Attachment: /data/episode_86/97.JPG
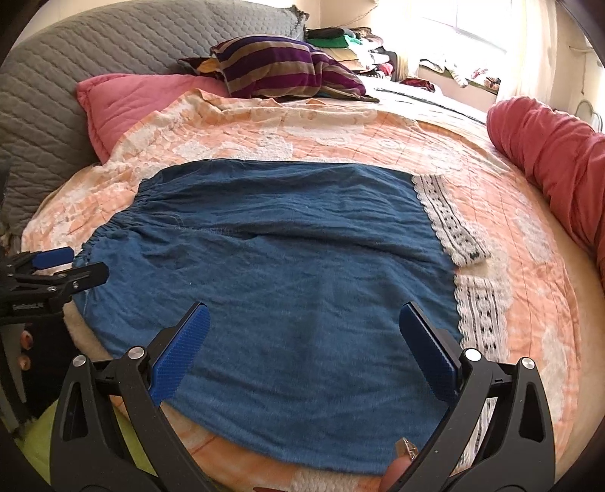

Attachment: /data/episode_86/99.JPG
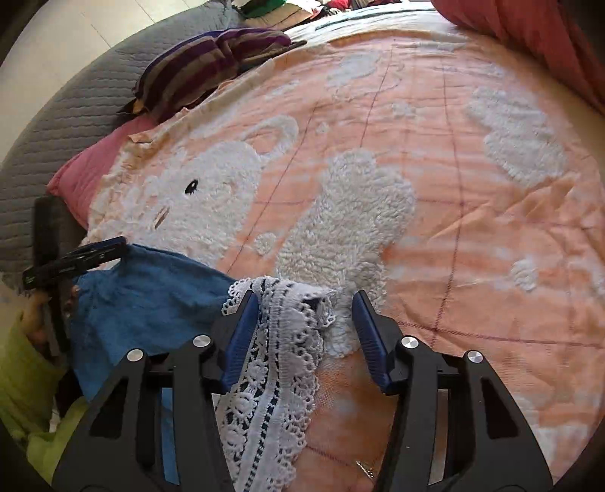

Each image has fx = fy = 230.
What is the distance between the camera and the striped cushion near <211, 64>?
530 millimetres
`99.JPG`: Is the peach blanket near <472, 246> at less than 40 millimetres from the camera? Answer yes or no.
no
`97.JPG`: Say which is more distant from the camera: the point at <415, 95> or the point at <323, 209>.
the point at <415, 95>
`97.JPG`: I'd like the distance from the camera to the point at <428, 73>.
1730 millimetres
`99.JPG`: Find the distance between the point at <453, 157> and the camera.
135 millimetres
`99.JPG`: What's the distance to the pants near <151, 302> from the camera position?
178 millimetres
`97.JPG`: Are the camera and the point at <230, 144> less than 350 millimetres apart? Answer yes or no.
no
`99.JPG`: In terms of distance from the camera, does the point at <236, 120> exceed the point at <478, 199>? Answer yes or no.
yes
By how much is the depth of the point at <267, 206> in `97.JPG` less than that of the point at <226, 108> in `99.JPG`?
156 millimetres
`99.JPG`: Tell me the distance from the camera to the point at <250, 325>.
100 millimetres
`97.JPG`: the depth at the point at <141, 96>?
442 millimetres
